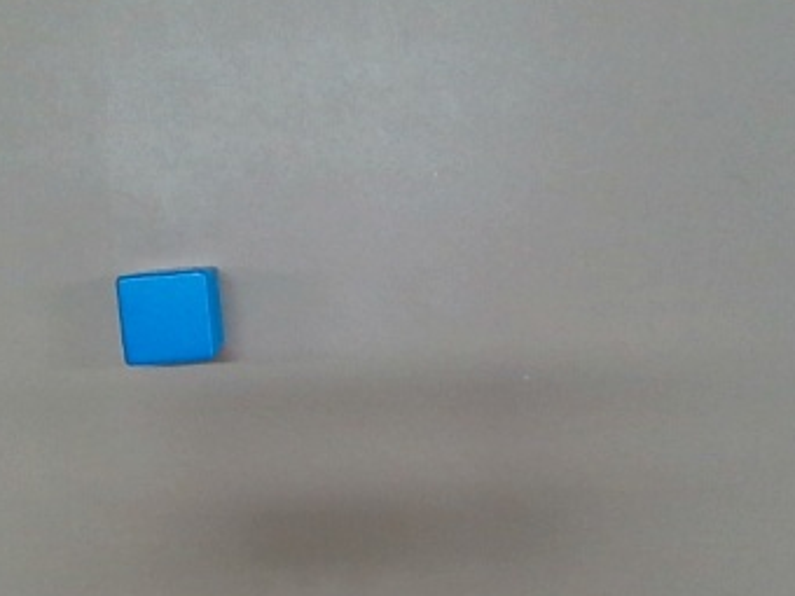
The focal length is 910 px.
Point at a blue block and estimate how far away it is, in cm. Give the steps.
Position in the image: (171, 321)
Opposite edges: (119, 323), (219, 312)
Size in the image = √((219 - 119)² + (323 - 312)²) = 101 px
True size ≈ 5.5 cm
Depth = focal length × true size / size in the image = 910 × 5.5 / 101 = 49.6 cm
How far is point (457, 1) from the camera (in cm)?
50.7
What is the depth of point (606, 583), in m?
0.569
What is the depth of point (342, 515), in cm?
56.3
